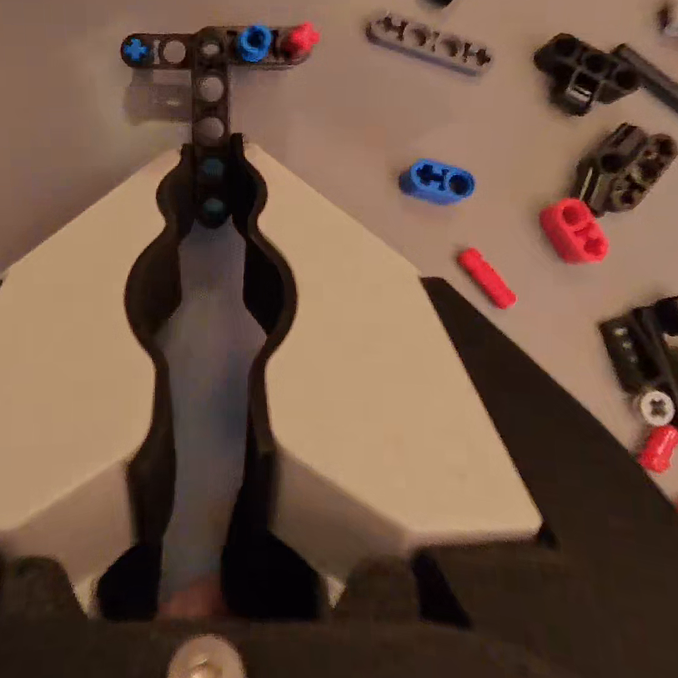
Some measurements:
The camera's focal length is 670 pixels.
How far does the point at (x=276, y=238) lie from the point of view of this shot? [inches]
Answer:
4.0
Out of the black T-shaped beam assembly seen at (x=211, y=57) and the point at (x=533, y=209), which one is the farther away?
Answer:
point at (x=533, y=209)
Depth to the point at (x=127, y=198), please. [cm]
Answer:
10.4
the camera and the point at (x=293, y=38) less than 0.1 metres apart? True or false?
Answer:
False
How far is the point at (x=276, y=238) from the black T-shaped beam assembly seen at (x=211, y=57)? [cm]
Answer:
5.3
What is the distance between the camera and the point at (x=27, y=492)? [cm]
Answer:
6.6
